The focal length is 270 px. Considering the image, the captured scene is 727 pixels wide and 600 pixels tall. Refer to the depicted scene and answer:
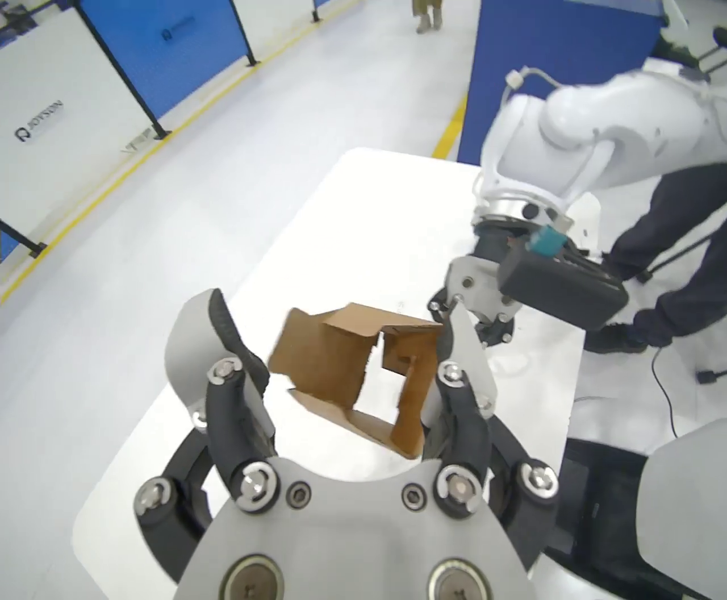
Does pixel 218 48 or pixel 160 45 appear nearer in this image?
pixel 160 45

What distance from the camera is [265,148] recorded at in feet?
6.631

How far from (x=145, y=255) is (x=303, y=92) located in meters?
1.964

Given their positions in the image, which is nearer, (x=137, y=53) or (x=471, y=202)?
(x=471, y=202)

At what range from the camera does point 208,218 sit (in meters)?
1.732

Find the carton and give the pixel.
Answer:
(341, 364)

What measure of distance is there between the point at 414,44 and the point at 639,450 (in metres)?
3.565

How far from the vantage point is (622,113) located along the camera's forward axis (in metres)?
0.206

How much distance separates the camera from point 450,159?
5.440 ft

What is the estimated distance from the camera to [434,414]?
9.0 centimetres

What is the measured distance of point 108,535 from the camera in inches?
14.09

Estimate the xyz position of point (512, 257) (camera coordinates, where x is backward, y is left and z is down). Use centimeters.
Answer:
(-16.8, -10.0, -3.0)

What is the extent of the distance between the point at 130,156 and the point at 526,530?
10.584 feet

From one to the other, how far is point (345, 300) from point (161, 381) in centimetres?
120.9

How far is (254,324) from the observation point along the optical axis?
501mm

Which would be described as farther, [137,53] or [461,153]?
[137,53]

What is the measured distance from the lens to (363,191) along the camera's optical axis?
24.83 inches

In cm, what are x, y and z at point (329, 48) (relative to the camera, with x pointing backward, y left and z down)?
(-280.1, 25.5, -278.7)
